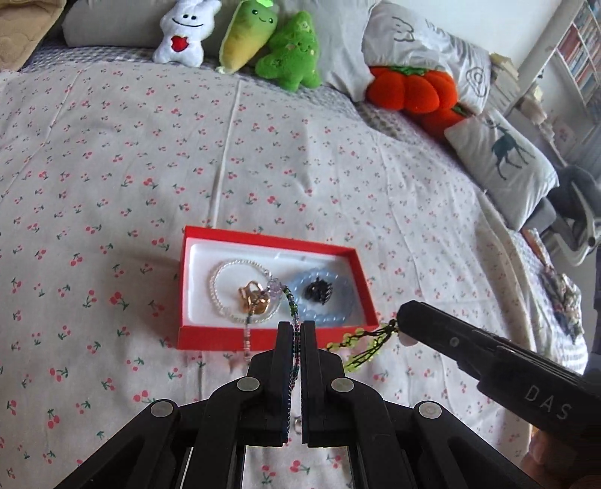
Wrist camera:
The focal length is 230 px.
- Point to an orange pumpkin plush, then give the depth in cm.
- 412,88, 68 centimeters
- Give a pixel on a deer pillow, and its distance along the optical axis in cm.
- 503,166, 67 centimeters
